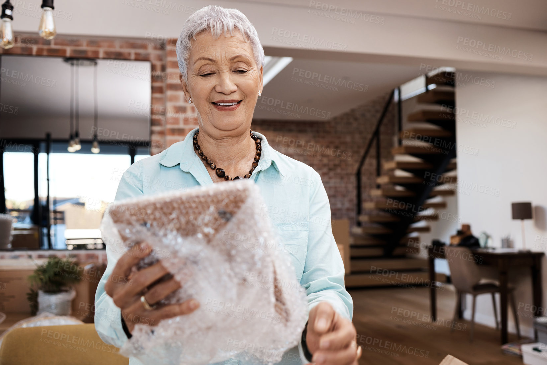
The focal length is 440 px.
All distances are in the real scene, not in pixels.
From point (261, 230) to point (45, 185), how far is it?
3060 mm

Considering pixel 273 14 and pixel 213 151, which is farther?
pixel 273 14

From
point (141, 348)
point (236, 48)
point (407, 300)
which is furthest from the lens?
point (407, 300)

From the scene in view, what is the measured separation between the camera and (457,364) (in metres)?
1.24

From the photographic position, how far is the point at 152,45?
3330 millimetres

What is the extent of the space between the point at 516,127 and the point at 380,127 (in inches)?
192

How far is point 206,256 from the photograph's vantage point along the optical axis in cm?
57

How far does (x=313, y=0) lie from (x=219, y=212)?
3266 mm

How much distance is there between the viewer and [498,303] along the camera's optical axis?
17.0ft

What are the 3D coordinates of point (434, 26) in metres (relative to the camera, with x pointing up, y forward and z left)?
(1.38, 3.90, -1.42)

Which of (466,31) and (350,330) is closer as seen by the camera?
(350,330)

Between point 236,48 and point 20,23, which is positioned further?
point 20,23

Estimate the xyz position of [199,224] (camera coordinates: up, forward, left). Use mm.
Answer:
(-53, 562, 94)

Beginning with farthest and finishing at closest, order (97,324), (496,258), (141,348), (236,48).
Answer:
(496,258) > (236,48) > (97,324) > (141,348)

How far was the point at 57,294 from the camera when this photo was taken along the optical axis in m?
2.65

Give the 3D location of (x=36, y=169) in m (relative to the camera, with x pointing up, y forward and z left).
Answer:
(0.09, 3.15, 1.68)

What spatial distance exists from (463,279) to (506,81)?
91.5 inches

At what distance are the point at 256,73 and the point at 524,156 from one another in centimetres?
477

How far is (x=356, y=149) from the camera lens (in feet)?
31.6

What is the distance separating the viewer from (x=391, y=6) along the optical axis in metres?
3.59

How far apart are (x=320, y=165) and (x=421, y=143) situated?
220 centimetres

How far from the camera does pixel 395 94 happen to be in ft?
33.2

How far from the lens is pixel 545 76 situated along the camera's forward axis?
4574 millimetres
